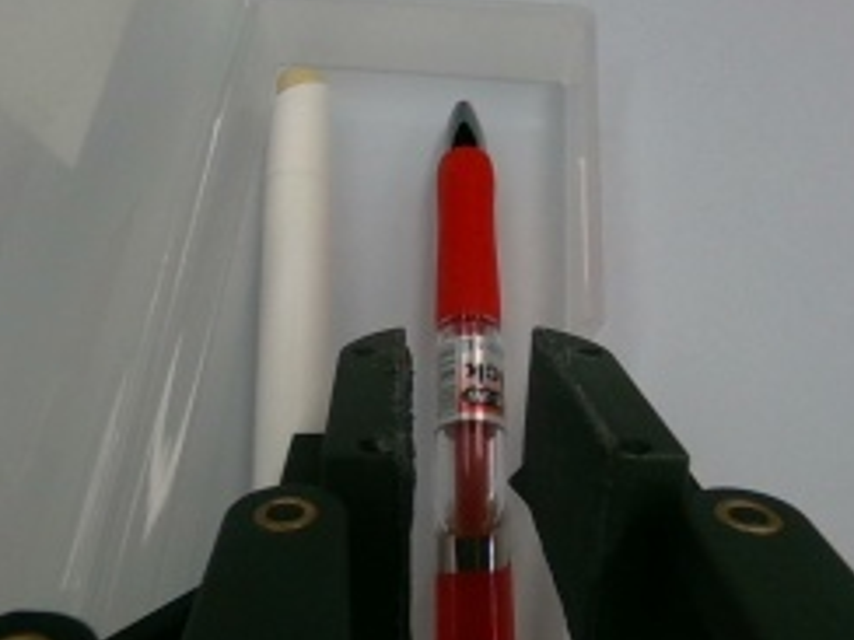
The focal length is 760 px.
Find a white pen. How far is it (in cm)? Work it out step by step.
Location: (295, 274)
Endpoints: (260, 277), (326, 280)
Size in pixels = sqrt((326 - 260)**2 + (280 - 277)**2) = 66 px
True size ~ 1.2 cm
Distance = focal length * true size / size in pixels = 760 * 1.2 / 66 = 13.8 cm
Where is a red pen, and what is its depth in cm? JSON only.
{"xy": [467, 239], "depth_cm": 14.1}
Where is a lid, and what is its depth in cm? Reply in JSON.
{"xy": [12, 239], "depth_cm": 11.3}
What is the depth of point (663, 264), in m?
0.153
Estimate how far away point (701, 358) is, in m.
0.144
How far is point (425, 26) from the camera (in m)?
0.164
